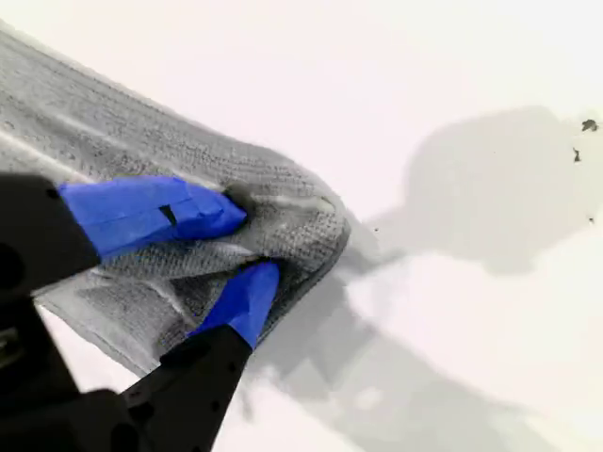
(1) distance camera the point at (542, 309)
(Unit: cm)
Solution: 15 cm.
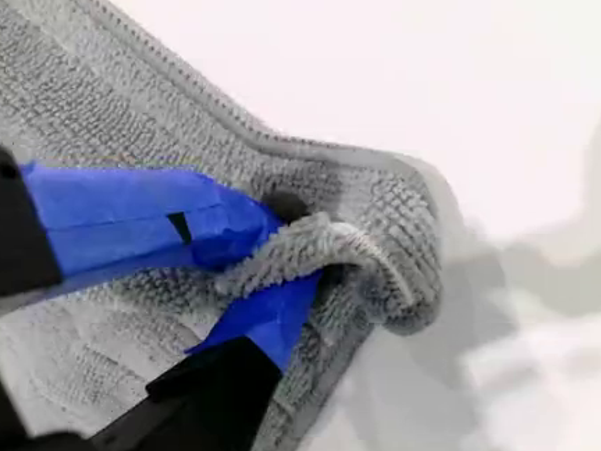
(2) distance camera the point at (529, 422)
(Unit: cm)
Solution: 14 cm.
